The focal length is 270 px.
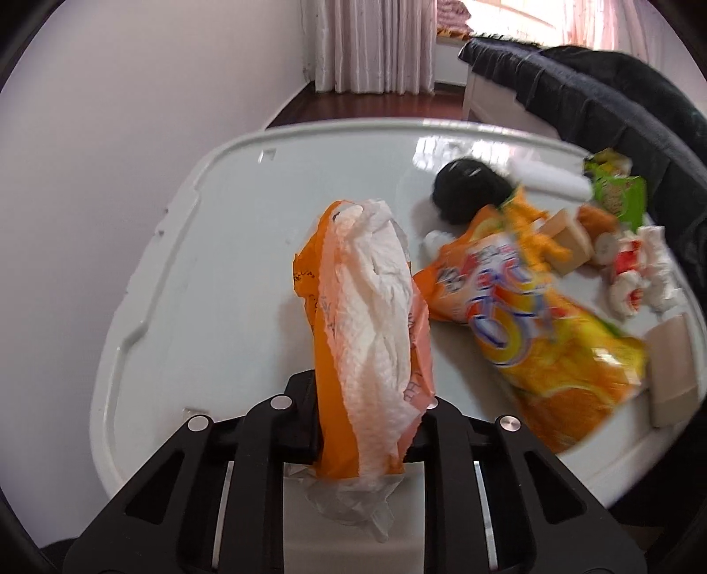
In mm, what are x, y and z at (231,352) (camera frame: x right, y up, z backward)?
(-76, -40, -152)

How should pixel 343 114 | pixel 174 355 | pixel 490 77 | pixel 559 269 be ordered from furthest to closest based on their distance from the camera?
pixel 343 114 > pixel 490 77 > pixel 559 269 > pixel 174 355

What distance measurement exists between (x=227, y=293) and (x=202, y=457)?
0.14 meters

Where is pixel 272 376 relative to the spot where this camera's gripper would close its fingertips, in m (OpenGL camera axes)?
(-0.047, -0.016, -0.013)

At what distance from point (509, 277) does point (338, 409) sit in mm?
103

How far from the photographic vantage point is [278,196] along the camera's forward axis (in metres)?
0.24

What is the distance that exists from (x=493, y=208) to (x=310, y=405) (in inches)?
6.81

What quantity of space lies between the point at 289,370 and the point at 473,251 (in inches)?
4.86

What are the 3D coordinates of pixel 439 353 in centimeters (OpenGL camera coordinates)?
(4.8, -3.8, -14.8)

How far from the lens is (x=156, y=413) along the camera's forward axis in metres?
0.12

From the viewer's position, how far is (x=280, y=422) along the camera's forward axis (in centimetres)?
7.2

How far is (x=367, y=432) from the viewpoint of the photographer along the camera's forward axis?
0.07m

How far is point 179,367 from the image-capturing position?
0.14m

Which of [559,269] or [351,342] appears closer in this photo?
[351,342]

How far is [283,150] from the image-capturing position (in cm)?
29.6

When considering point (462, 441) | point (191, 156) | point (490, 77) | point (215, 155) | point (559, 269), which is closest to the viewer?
point (462, 441)

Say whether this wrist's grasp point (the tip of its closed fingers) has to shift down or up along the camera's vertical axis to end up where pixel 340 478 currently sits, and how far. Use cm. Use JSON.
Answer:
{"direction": "down", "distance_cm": 2.0}

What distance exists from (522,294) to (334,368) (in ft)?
0.31

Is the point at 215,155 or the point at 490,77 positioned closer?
the point at 215,155

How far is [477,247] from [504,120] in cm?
103.0

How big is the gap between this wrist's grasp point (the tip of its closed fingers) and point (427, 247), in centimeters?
10.3

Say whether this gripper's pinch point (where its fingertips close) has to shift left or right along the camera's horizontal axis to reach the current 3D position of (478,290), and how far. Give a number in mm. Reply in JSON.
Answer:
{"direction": "right", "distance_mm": 64}

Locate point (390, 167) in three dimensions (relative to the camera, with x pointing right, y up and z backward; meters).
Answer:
(0.036, 0.125, -0.263)

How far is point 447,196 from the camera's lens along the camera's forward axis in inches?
7.68

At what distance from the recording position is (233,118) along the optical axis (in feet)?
2.42

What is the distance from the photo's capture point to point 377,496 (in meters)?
0.07

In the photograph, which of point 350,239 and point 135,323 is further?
point 135,323
